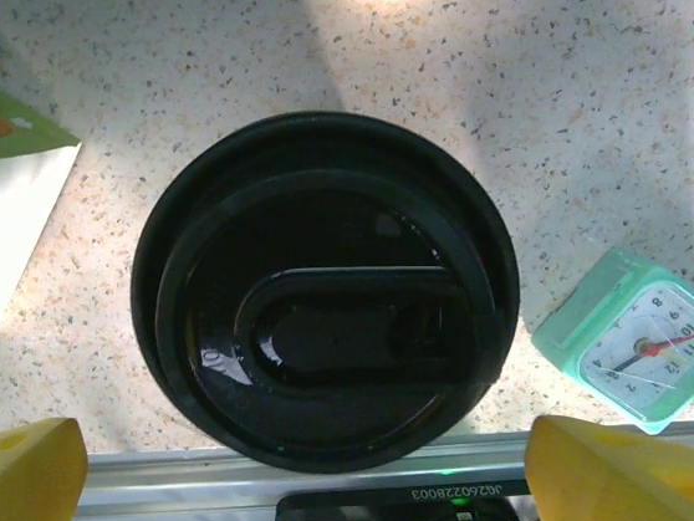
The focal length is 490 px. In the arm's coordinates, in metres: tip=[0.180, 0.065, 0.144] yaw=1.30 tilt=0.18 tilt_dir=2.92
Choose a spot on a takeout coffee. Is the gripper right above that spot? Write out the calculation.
Takeout coffee: pixel (323, 287)
Spot straight below the gripper: (305, 407)
Offset right in the picture: about 0.004 m
Offset up in the picture: about 0.028 m
Picture right, in the arm's axes = (cos(yaw), sin(yaw)) = (cos(1.30), sin(1.30)) = (0.267, 0.964)
Picture up, in the arm's axes = (-sin(yaw), cos(yaw)) = (-0.964, 0.267)
Move = offset right * picture right + offset up * picture up = 0.004 * (0.267, 0.964) + 0.028 * (-0.964, 0.267) = (-0.026, 0.011) m
New position = tip + move = (0.180, 0.065) + (-0.026, 0.011) = (0.154, 0.076) m
Length of the move = sqrt((-0.026)^2 + 0.011^2) = 0.028 m
Lined up (within 0.02 m)? 0.028 >= 0.02, so no
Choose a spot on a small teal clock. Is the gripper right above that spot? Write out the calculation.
Small teal clock: pixel (632, 345)
Spot straight below the gripper: (305, 407)
Offset right in the picture: about 0.141 m
Offset up in the picture: about -0.033 m, after correcting for the viewing angle (in raw pixels, the point is above the landing spot)
Picture right, in the arm's axes = (cos(yaw), sin(yaw)) = (cos(1.30), sin(1.30)) = (0.267, 0.964)
Picture up, in the arm's axes = (-sin(yaw), cos(yaw)) = (-0.964, 0.267)
Move = offset right * picture right + offset up * picture up = 0.141 * (0.267, 0.964) + (-0.033) * (-0.964, 0.267) = (0.069, 0.127) m
New position = tip + move = (0.180, 0.065) + (0.069, 0.127) = (0.249, 0.192) m
Length of the move = sqrt(0.069^2 + 0.127^2) = 0.145 m
Lined up (within 0.02 m)? 0.145 >= 0.02, so no
